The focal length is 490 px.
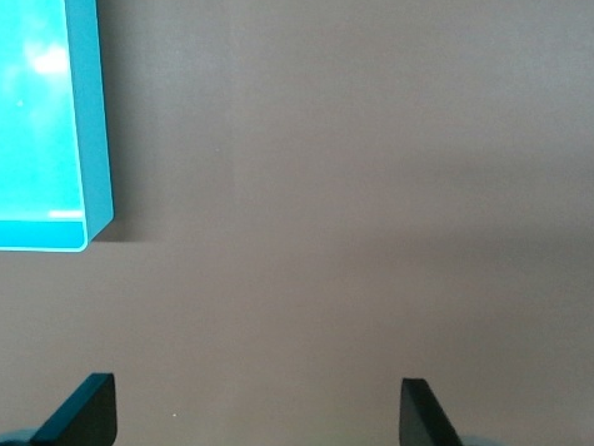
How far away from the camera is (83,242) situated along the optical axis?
1.844ft

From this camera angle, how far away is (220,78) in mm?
587

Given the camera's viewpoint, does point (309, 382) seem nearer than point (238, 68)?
No

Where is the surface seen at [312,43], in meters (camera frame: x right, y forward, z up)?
(0.018, 0.575, 0.213)

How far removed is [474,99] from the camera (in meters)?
0.586

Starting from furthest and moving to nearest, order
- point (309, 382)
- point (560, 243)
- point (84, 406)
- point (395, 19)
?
1. point (309, 382)
2. point (560, 243)
3. point (395, 19)
4. point (84, 406)

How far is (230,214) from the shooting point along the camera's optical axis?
24.69 inches

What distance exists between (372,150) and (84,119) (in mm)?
341

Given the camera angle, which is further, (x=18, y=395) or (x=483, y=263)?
(x=18, y=395)

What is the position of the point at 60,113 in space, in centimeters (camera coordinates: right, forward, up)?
(-29.7, 60.0, 13.7)

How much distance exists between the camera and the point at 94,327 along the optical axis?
67.0cm

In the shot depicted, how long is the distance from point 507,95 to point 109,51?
1.588 feet

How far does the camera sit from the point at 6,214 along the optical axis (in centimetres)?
63.3

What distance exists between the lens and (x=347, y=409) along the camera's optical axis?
2.268ft

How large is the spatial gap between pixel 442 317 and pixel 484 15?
380 mm

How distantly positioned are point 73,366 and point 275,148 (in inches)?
16.77

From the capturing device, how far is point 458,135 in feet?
1.958

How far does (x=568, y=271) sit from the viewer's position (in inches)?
25.00

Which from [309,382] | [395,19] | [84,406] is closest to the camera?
[84,406]

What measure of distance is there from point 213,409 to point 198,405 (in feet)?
0.073

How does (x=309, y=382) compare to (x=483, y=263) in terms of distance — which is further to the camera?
(x=309, y=382)

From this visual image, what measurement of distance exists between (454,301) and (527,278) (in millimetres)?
98

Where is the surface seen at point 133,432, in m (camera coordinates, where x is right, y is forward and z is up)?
(-0.242, 0.709, -0.310)
